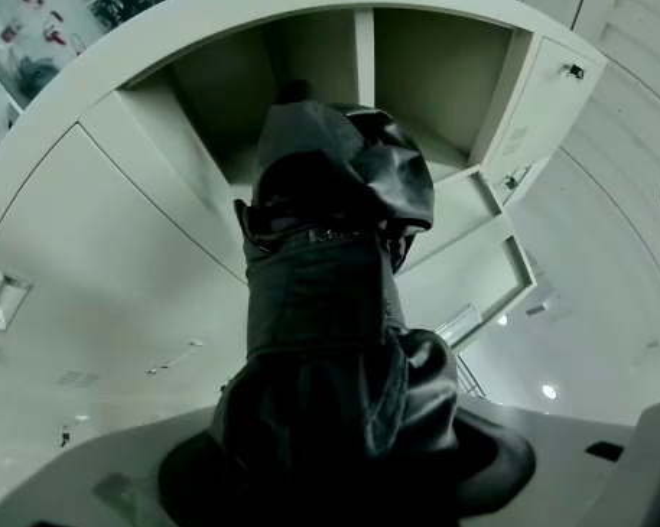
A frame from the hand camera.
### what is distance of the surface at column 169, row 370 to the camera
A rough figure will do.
~0.34 meters

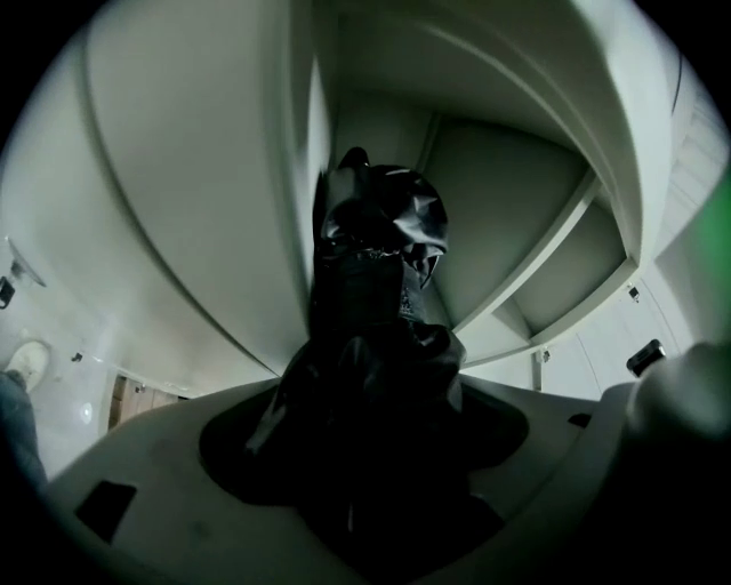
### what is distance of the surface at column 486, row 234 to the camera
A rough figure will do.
~0.18 meters

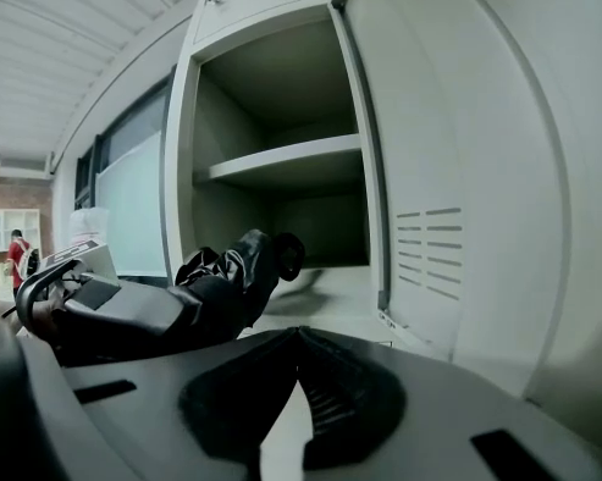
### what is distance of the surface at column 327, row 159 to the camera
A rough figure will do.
~0.24 meters

